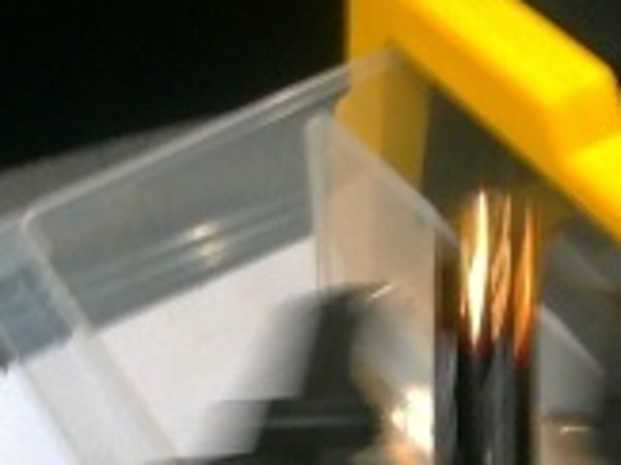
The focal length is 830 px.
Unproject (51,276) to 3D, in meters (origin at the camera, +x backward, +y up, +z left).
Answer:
(-0.154, -0.008, 0.046)

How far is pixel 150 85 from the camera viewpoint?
4.536 ft

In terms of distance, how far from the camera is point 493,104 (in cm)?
16.6

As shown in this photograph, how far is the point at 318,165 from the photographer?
19.8 centimetres

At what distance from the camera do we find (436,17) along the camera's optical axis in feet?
0.58

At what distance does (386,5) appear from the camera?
0.622 ft

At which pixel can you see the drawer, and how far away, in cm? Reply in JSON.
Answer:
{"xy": [108, 238], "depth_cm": 17.7}

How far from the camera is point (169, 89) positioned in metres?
1.41

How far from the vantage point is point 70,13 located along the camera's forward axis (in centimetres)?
123.4

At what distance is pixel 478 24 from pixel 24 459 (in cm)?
37.8

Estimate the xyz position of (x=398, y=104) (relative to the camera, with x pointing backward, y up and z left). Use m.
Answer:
(-0.203, 0.031, -0.022)

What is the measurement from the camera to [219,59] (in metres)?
1.40
